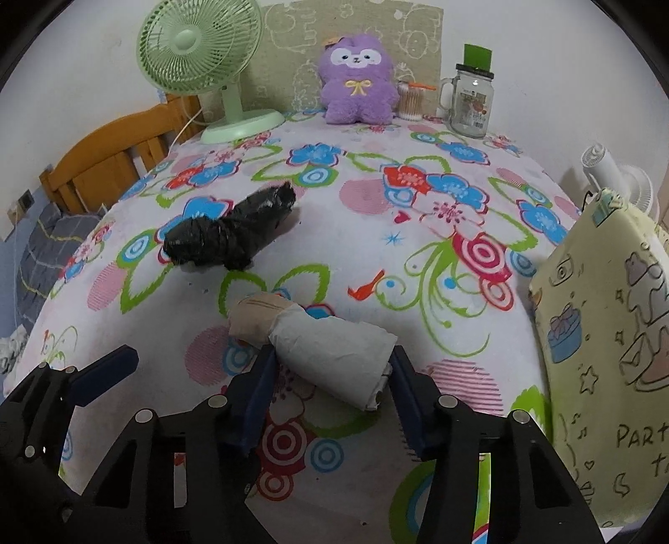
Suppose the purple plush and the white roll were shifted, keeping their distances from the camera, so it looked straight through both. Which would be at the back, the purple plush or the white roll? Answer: the purple plush
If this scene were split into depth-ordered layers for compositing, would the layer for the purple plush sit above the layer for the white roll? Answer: no
